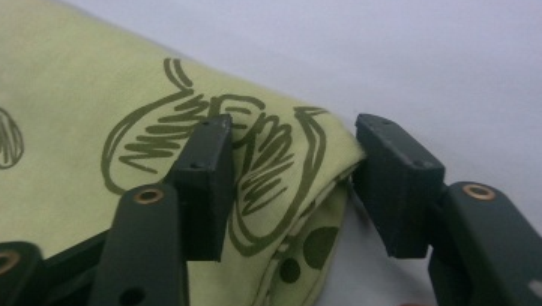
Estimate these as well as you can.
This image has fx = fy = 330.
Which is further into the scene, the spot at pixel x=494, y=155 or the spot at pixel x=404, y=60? The spot at pixel x=404, y=60
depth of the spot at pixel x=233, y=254 8.8cm
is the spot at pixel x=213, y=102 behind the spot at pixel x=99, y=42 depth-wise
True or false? False
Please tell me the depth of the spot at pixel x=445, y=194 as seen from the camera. 7.0cm
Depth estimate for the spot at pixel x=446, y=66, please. 12.3cm
